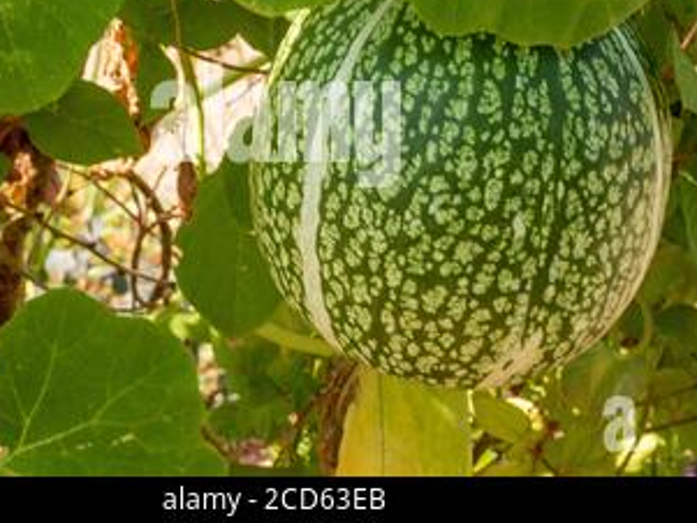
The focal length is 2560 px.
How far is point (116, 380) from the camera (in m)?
1.228
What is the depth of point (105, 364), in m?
1.233
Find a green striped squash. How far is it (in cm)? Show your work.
Location: (455, 190)
Endpoints: (255, 140), (658, 237)
Span in pixels = sqrt((658 - 255)**2 + (237 - 140)**2) = 415 px
Actual span ~ 20.0 cm
Depth = focal length * actual span / span in pixels = 2560 * 20.0 / 415 = 123.4 cm
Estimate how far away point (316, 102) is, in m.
1.246
